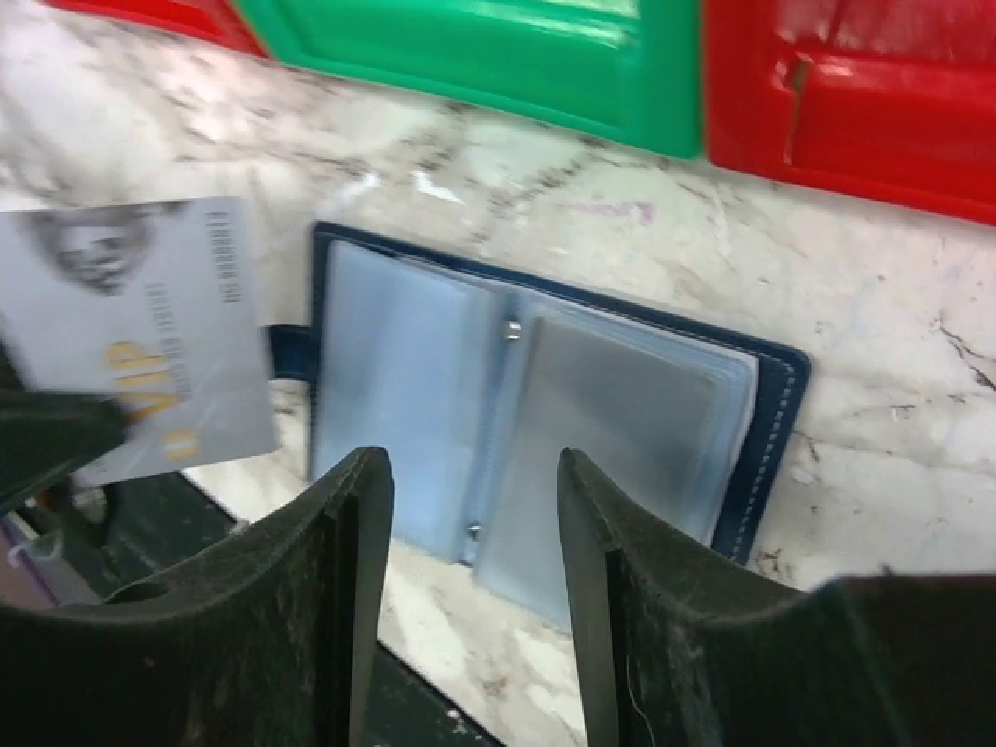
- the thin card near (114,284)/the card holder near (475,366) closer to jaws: card holder
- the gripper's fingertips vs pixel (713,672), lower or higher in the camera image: higher
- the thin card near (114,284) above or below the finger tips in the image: above
